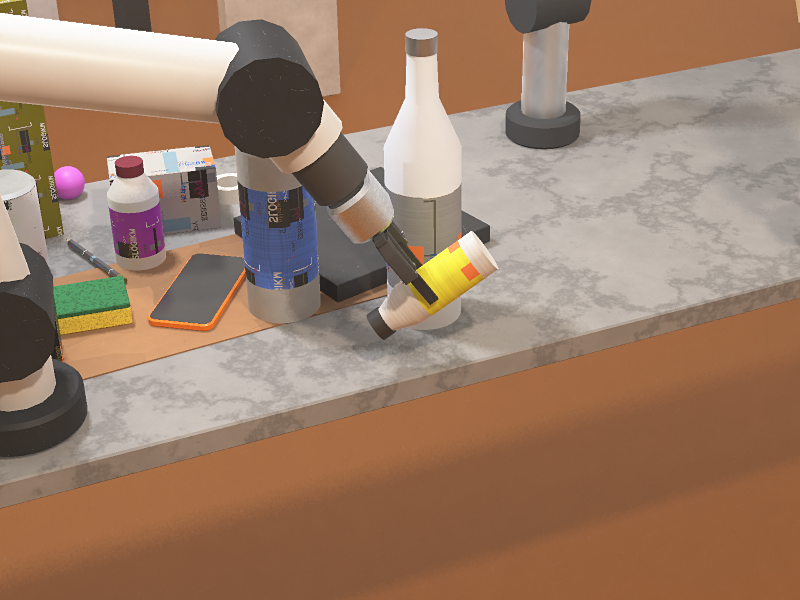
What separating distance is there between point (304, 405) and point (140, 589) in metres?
0.81

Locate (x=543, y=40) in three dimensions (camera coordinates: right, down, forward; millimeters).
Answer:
(179, -324, 1714)

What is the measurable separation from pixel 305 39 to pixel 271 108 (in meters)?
2.37

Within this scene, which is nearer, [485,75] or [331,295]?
[331,295]

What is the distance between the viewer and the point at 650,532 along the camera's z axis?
206.2 centimetres

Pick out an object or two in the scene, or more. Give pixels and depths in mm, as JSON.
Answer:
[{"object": "bottle", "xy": [135, 216], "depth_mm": 1478}, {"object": "ball", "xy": [69, 182], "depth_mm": 1645}]

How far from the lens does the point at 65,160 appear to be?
324.8 cm

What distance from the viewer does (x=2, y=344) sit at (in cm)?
117.1

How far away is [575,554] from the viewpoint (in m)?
2.02

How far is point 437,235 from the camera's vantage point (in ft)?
4.41

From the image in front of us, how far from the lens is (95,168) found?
10.519 feet

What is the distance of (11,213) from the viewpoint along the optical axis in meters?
1.44

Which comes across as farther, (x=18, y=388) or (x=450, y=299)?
(x=450, y=299)

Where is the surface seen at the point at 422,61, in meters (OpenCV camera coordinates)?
(0.021, -0.222, 1.275)

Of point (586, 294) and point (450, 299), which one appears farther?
point (586, 294)

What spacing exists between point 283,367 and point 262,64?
0.34 metres

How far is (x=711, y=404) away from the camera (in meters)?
2.34

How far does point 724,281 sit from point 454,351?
321 millimetres
